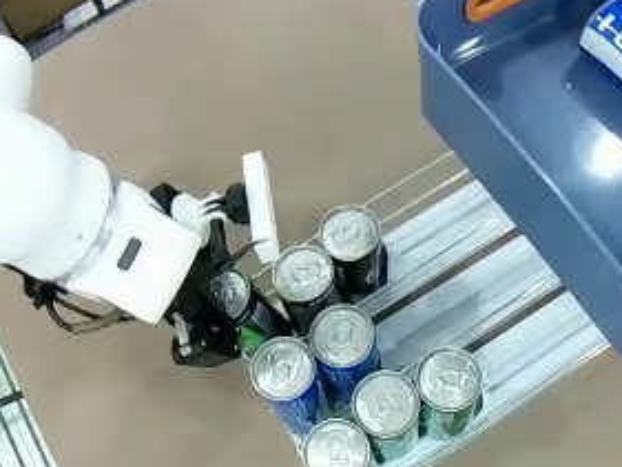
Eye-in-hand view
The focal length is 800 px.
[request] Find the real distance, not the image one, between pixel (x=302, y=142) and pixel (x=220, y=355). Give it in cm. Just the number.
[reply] 32
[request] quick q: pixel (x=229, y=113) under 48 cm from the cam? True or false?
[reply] false
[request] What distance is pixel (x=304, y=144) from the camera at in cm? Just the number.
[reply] 86
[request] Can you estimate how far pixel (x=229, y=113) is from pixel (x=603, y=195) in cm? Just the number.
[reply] 47
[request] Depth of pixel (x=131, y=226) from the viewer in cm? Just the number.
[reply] 50
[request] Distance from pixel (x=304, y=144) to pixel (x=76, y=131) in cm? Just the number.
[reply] 27
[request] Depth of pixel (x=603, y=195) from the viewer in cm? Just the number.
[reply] 55
